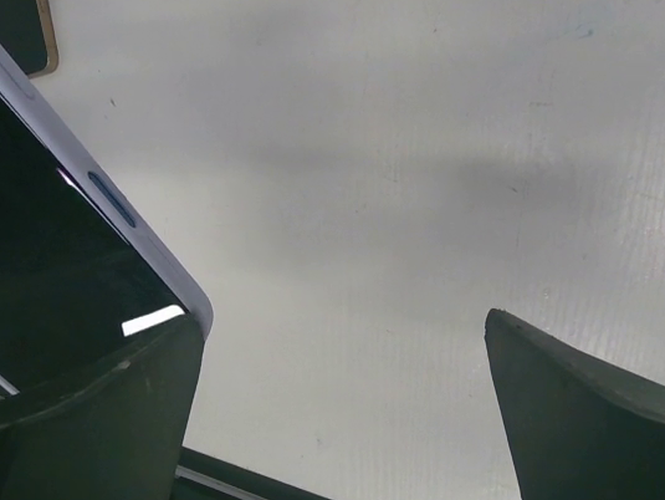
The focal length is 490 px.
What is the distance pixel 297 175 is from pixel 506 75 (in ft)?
0.43

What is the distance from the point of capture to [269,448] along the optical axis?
1.154 feet

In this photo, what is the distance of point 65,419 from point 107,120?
13.33 inches

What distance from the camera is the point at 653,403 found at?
0.250 ft

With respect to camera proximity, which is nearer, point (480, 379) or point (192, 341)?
point (192, 341)

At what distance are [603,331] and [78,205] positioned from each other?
0.24m

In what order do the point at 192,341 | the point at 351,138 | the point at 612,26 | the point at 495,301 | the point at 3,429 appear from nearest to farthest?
the point at 3,429 → the point at 192,341 → the point at 612,26 → the point at 495,301 → the point at 351,138

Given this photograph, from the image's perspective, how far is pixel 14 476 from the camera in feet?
0.22

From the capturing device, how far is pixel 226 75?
31.4 cm

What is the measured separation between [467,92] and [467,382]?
0.524 feet

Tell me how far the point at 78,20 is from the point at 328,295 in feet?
0.90

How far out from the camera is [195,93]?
327 mm

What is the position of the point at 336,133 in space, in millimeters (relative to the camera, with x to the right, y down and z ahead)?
(2, -68, 287)

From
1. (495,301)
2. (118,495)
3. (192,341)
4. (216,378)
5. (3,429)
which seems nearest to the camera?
(3,429)

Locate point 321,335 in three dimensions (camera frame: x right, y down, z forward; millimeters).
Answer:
(-7, 56, 315)

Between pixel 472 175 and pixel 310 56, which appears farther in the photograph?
pixel 310 56

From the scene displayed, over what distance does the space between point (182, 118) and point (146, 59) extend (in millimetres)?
50

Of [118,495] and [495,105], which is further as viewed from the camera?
[495,105]

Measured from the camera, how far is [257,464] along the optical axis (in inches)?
14.14

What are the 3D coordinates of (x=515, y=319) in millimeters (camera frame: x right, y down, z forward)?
(51, 19, 134)

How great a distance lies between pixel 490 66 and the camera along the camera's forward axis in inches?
9.55

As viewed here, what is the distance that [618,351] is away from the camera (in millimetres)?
236

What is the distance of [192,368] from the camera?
0.14 m
